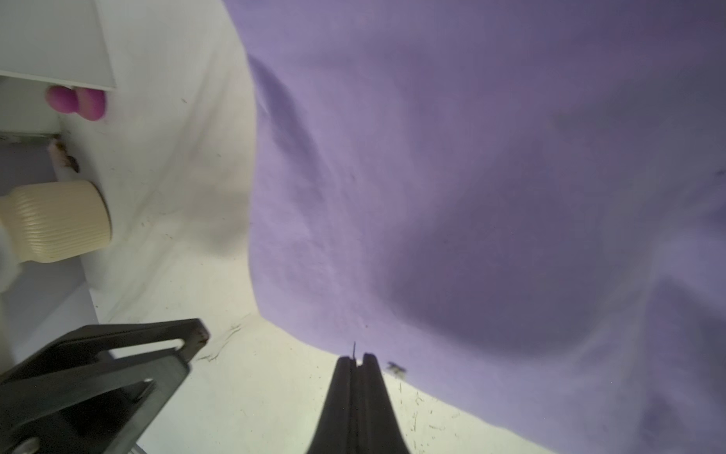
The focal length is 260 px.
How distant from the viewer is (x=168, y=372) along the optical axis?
0.146m

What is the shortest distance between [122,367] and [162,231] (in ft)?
0.751

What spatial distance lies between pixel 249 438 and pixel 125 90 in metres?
0.411

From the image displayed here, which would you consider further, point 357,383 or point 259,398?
point 259,398

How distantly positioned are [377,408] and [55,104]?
1.542 ft

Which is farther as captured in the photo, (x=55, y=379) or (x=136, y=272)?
(x=136, y=272)

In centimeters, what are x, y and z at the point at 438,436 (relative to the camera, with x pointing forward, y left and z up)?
(18.5, -5.2, -13.5)

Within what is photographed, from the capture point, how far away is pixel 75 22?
273mm

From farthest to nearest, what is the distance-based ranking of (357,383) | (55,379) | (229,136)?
(229,136) > (55,379) > (357,383)

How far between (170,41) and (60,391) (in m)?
0.264

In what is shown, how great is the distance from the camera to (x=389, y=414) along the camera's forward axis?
69mm

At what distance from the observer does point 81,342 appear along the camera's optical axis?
161 mm

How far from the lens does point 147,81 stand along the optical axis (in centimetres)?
27.0

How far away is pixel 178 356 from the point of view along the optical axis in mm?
149

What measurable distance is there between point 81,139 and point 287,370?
46.7 centimetres

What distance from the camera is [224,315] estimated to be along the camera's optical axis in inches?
11.32

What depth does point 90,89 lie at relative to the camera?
29.3 cm

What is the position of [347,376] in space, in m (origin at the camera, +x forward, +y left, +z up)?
(0.084, 0.005, -0.044)

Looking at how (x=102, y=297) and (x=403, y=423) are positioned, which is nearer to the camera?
(x=403, y=423)

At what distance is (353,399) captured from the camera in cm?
7.8

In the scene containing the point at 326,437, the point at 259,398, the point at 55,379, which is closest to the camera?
the point at 326,437

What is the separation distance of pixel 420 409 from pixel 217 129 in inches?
10.50

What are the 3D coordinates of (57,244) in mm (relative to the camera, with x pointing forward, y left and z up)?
(332, 402, -21)
